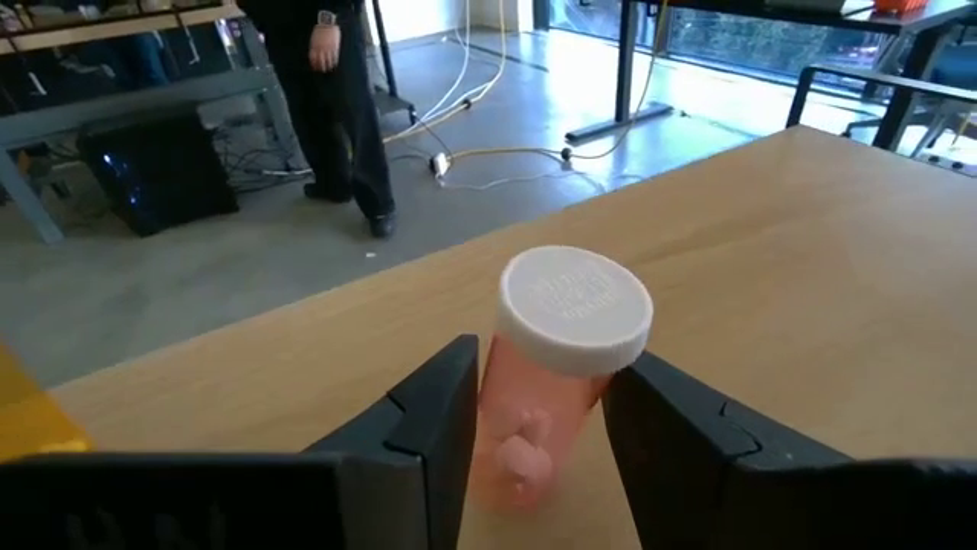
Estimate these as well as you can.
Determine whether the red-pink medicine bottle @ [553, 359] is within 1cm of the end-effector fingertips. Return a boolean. False
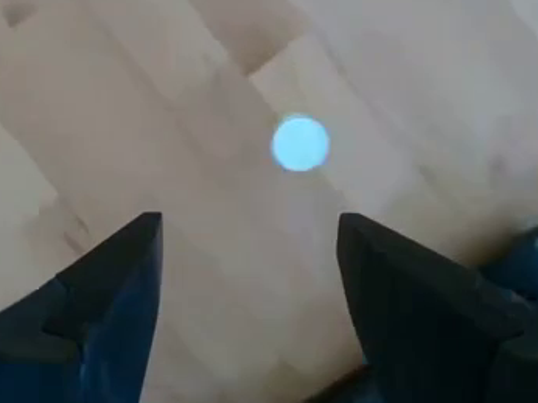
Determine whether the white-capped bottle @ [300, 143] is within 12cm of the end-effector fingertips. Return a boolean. False
